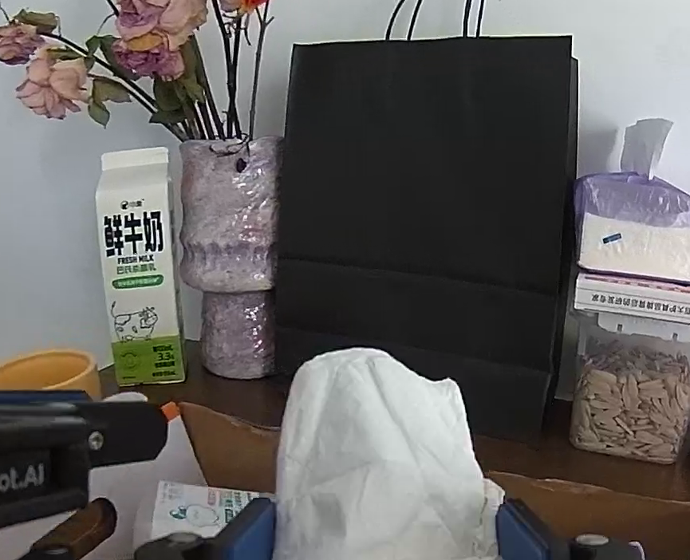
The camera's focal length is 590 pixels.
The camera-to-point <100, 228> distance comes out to 53.6 cm.
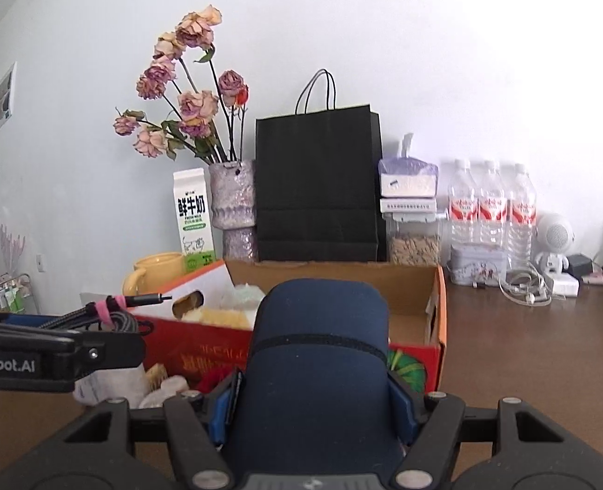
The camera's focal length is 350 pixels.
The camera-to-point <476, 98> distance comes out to 60.9 cm.
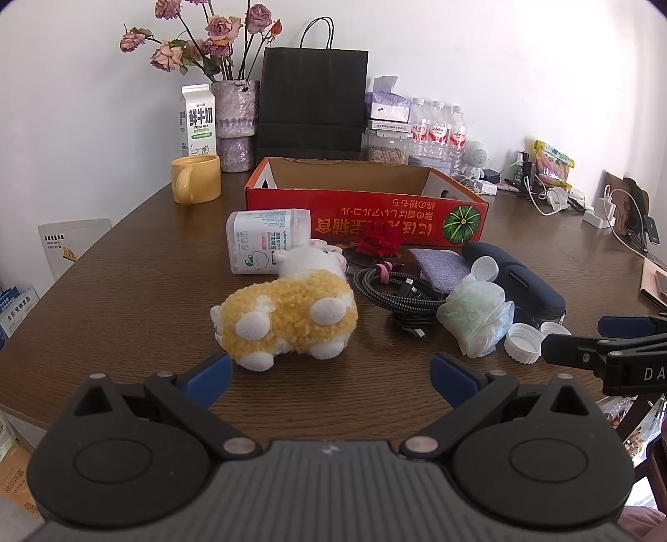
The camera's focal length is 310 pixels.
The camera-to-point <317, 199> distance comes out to 36.5 cm.
